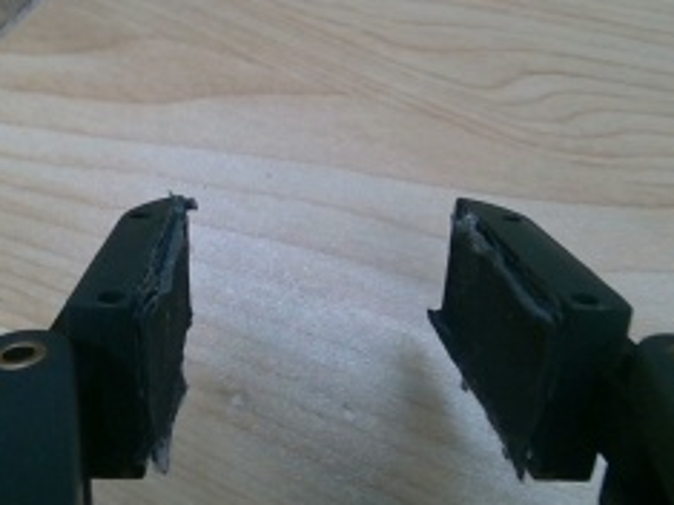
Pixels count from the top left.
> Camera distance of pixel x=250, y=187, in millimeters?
139
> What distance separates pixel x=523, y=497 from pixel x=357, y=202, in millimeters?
65
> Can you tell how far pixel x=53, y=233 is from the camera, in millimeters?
130
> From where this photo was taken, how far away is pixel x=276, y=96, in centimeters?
15.3
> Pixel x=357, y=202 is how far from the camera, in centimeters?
13.9
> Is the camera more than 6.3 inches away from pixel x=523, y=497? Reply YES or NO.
NO
